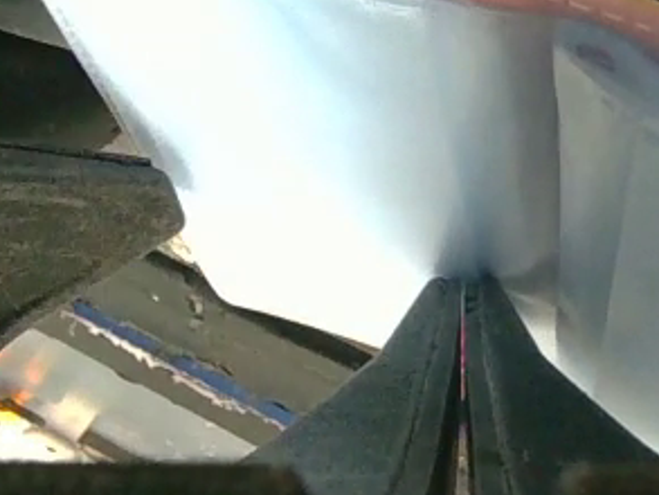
[INFO] lens-to-surface at (262, 250) distance: 16 centimeters
[INFO] the surface at (12, 408) depth (from camera): 68 centimeters
[INFO] sensor-to-surface at (158, 61) distance: 13 centimeters
[INFO] distant one of the surface at (493, 464), the surface at (73, 16): the surface at (73, 16)
[INFO] range the surface at (262, 250) to the surface at (158, 61): 5 centimeters
